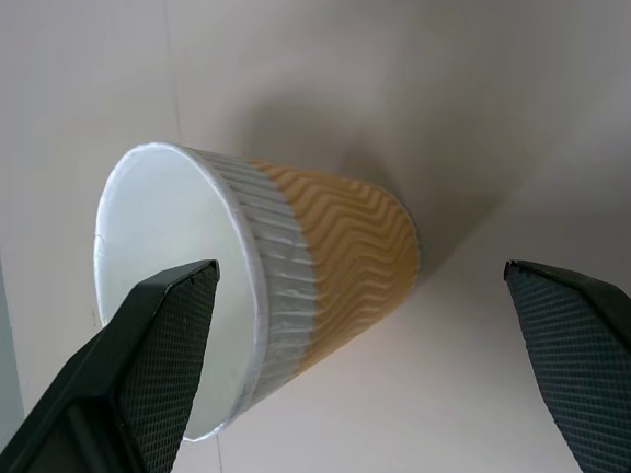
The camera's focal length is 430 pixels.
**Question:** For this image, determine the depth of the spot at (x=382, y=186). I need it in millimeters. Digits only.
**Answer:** 169

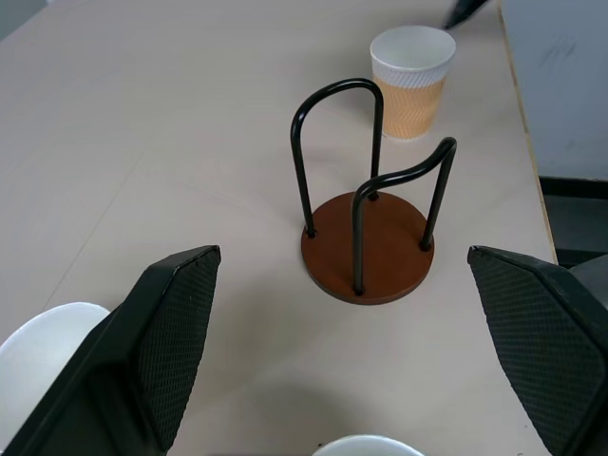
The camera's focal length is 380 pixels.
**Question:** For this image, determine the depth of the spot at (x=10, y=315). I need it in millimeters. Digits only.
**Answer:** 312

